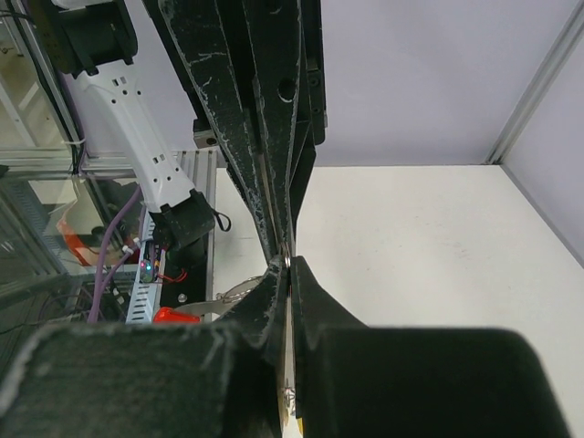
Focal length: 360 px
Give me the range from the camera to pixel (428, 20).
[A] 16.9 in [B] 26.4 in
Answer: B
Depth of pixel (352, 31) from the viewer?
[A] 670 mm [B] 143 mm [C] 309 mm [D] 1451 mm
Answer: A
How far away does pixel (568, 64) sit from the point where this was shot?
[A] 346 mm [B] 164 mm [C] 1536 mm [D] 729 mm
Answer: D
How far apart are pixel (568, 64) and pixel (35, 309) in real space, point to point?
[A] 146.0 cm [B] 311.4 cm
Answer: A
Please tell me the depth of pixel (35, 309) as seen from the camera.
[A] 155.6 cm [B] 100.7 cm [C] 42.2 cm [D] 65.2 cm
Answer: B
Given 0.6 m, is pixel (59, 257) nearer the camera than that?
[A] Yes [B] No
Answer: B
